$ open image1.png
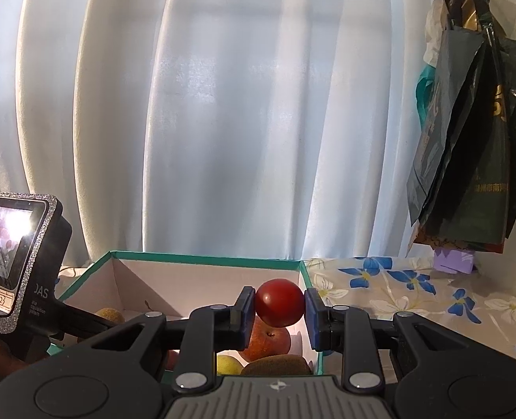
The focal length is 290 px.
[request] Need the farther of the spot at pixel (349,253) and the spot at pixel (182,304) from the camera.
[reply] spot at pixel (349,253)
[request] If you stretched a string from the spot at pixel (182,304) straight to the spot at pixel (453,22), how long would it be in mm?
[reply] 613
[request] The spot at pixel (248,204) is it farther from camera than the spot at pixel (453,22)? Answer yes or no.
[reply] Yes
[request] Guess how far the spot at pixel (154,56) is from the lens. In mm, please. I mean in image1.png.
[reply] 474
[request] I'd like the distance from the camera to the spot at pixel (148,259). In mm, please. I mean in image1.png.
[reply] 398
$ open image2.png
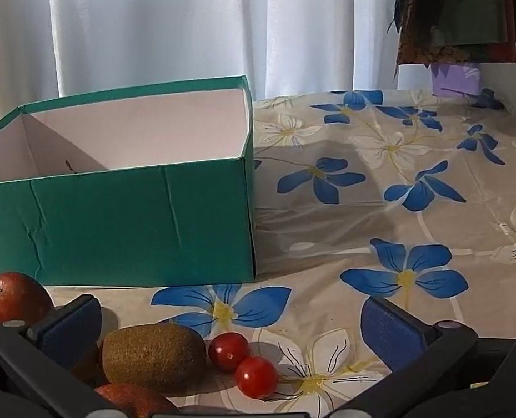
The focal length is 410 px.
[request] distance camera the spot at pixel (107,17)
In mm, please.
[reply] 554
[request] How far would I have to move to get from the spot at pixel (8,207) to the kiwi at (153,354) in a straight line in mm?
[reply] 164
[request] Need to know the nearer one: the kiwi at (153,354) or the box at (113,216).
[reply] kiwi
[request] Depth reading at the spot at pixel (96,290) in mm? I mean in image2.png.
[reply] 327
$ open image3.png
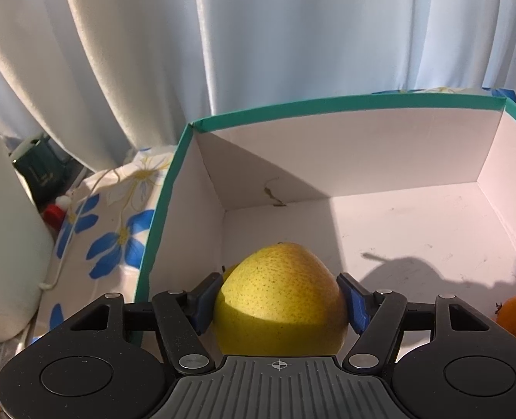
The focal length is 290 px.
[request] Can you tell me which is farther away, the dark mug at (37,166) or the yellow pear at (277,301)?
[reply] dark mug
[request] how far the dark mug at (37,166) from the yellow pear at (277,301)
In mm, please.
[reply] 446
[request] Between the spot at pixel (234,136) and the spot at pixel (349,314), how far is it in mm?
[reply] 161
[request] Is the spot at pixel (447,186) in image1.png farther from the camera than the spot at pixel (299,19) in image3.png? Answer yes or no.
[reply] Yes
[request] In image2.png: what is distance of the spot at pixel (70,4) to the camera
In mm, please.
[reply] 518
